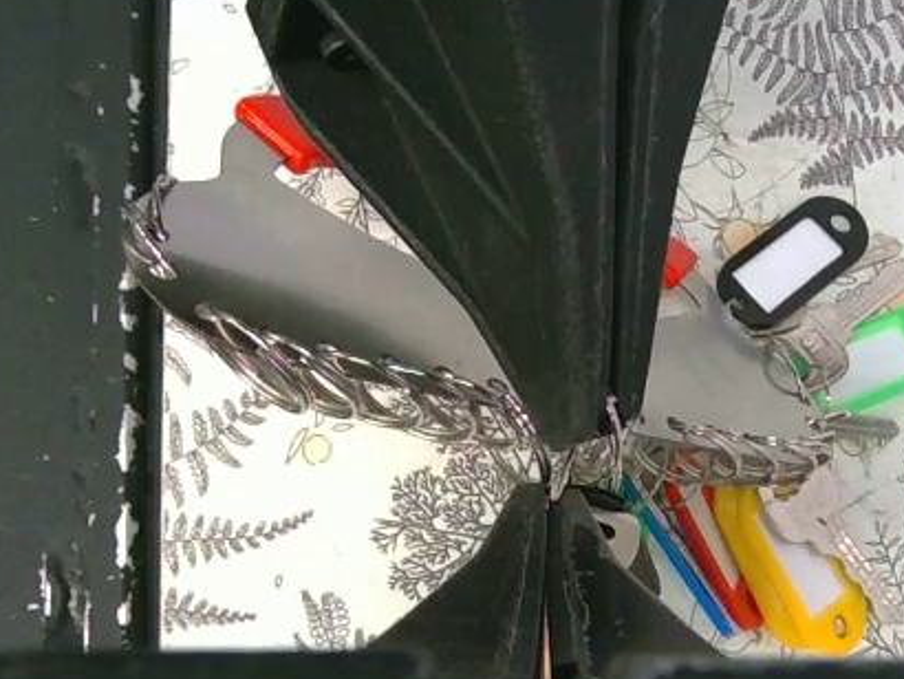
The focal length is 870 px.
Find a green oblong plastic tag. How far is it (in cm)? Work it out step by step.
Pixel: (900, 349)
Endpoints: (866, 323), (897, 396)
Apparent size = √((897 - 866)² + (396 - 323)²) = 79 px
Actual size ≈ 2.1 cm
Distance = focal length · actual size / apparent size = 870 · 2.1 / 79 = 23.1 cm
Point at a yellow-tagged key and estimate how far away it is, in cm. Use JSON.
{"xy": [812, 602], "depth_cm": 21.2}
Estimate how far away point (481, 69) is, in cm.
11.2
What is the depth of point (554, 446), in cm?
14.2
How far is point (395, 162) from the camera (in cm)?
13.8
